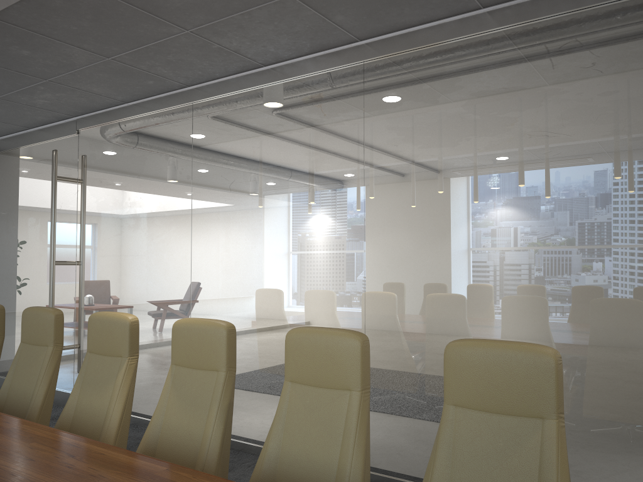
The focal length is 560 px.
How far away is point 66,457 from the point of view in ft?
7.56

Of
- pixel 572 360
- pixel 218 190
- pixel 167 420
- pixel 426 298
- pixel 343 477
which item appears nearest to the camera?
pixel 343 477

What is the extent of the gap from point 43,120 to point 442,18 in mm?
5162

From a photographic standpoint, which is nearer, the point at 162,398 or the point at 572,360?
the point at 162,398

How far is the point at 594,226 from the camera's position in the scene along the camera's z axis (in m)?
3.51

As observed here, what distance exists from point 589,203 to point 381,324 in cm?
172

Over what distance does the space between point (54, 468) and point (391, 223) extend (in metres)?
2.86

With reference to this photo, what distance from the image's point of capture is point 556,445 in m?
1.92

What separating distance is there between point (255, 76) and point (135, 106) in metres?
1.74

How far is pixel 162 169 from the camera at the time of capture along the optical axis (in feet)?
19.3

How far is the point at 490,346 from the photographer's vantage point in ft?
6.84

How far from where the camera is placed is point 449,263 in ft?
13.3

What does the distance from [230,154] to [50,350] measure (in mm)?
2417

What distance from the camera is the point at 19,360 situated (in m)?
3.91

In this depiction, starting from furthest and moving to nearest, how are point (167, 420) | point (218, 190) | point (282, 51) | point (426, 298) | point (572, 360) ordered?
1. point (218, 190)
2. point (282, 51)
3. point (426, 298)
4. point (572, 360)
5. point (167, 420)

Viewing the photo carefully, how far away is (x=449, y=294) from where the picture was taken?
13.2 feet

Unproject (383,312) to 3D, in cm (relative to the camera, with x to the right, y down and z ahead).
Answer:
(49, 56, 433)

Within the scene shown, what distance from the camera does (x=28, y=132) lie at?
7.40m

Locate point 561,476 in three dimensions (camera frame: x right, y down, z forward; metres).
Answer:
(0.81, 0.80, 1.89)

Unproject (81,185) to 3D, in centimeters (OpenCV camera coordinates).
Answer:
(-288, -67, 670)

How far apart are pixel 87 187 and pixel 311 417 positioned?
5.17 m

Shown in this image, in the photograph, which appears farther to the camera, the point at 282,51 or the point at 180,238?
the point at 180,238

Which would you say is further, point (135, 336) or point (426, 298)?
point (426, 298)
